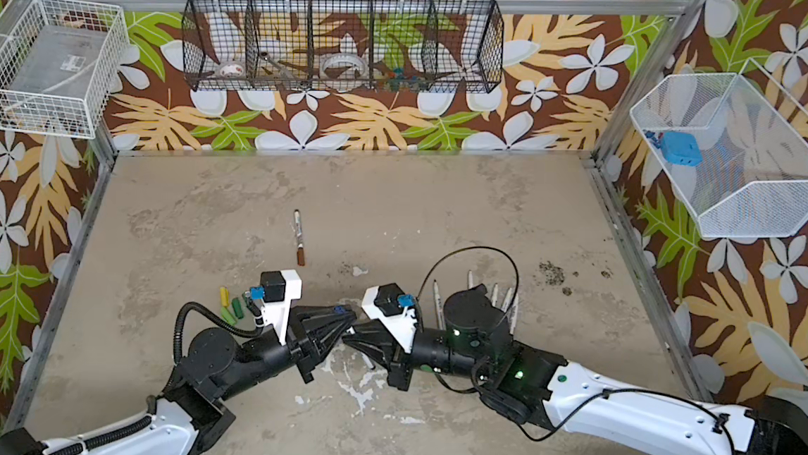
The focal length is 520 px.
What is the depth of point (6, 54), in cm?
81.9
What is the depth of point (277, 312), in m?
0.653
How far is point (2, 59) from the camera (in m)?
0.809
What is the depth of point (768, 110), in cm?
77.6
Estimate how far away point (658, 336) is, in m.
0.959
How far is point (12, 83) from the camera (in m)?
0.839
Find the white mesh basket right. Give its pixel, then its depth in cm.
(766, 169), 78.7 cm
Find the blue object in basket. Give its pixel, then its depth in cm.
(680, 147), 87.3 cm
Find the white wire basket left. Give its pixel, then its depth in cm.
(52, 68), 86.9 cm
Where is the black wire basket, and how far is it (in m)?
(312, 32), 0.983 m
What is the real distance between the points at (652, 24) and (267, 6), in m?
0.746
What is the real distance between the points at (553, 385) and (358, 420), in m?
0.375
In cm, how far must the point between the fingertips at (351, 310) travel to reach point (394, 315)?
9.4
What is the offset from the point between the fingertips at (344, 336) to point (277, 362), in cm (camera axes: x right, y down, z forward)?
-9.0, 1.6, -7.0
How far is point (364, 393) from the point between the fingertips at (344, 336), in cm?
19.3
